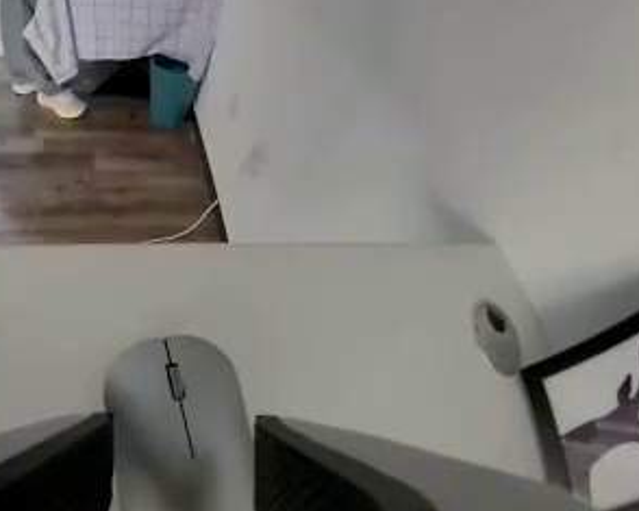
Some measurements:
estimated depth of the surface at x=294, y=427 (cm) = 9.3
the surface at x=116, y=264 depth (from camera) (cm) = 15.2
closest between the surface at x=414, y=194 and the surface at x=231, y=244 = surface at x=231, y=244
the surface at x=357, y=125 distance from lens (cm) = 54.8
the surface at x=420, y=25 distance from viewpoint (cm) = 41.6
measured depth of the surface at x=407, y=138 (cm) = 46.9
